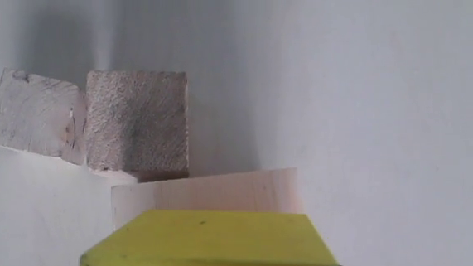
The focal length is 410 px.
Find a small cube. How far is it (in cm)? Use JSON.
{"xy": [137, 123], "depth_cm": 20.2}
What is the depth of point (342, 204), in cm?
25.2
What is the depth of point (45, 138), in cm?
21.0
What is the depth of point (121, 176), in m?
0.224
